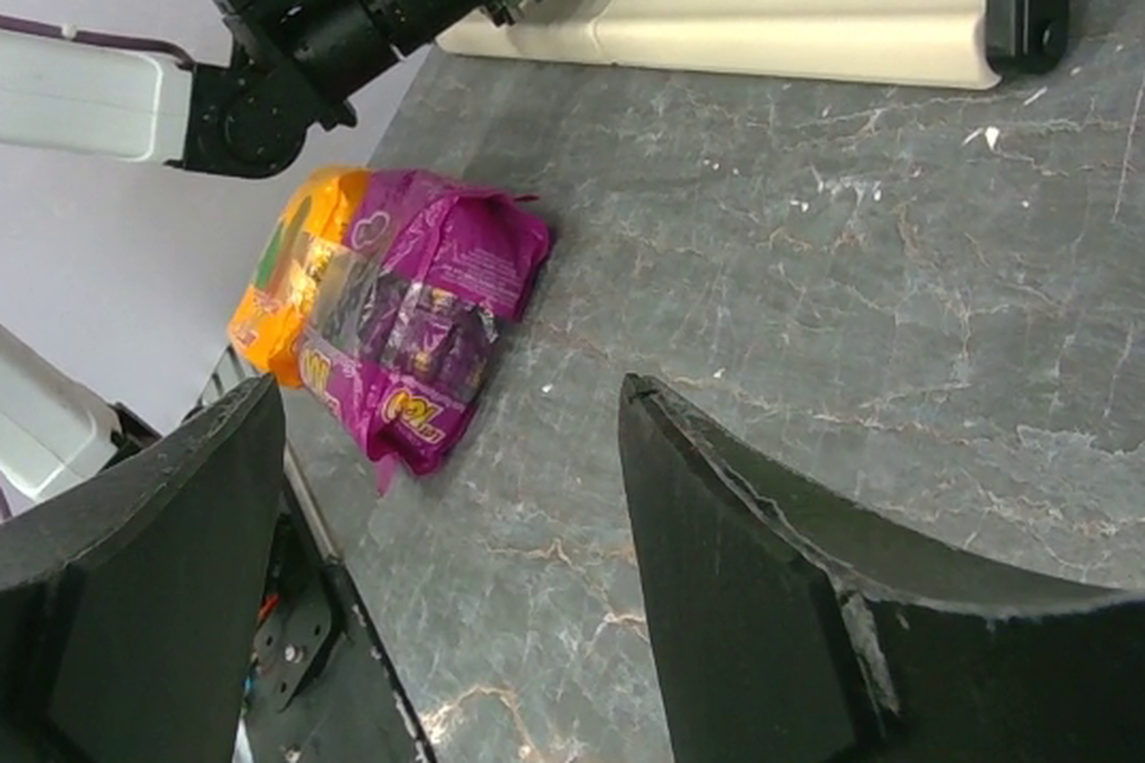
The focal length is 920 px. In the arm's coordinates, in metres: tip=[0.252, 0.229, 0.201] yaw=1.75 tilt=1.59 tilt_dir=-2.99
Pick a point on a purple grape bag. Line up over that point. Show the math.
Purple grape bag: pixel (433, 267)
Going straight down, the gripper lands at: (1013, 656)
Error right in the picture: about -0.180 m
Error up in the picture: about 0.233 m
Picture right, in the arm's axes = (cos(yaw), sin(yaw)) = (cos(1.75), sin(1.75)) = (-0.178, 0.984)
Picture up, in the arm's axes = (-sin(yaw), cos(yaw)) = (-0.984, -0.178)
Move = error right * picture right + error up * picture up = -0.180 * (-0.178, 0.984) + 0.233 * (-0.984, -0.178) = (-0.197, -0.219) m
New position = tip + move = (0.252, 0.229) + (-0.197, -0.219) = (0.055, 0.010) m
Distance to move = sqrt((-0.197)^2 + (-0.219)^2) = 0.295 m
Lined up to begin with (within 0.02 m)? 0.295 >= 0.02, so no
